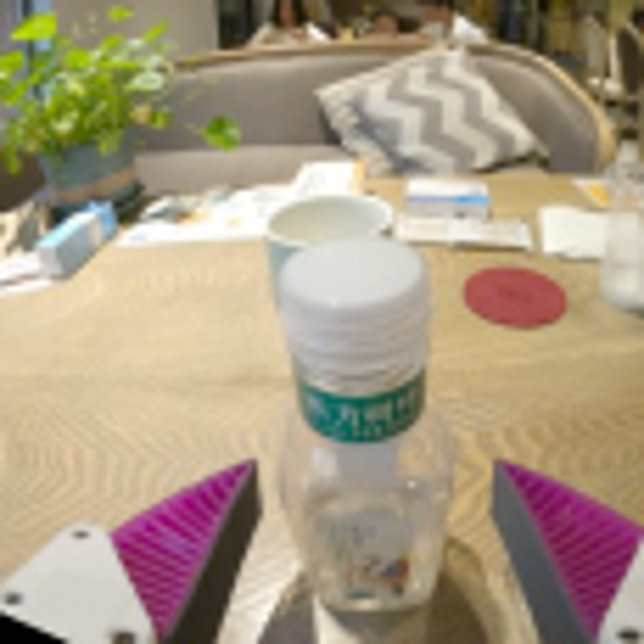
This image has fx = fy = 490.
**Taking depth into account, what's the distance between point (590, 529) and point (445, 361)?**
23.4 cm

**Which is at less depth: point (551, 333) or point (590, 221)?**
Point (551, 333)

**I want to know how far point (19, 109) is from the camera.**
50.0 cm

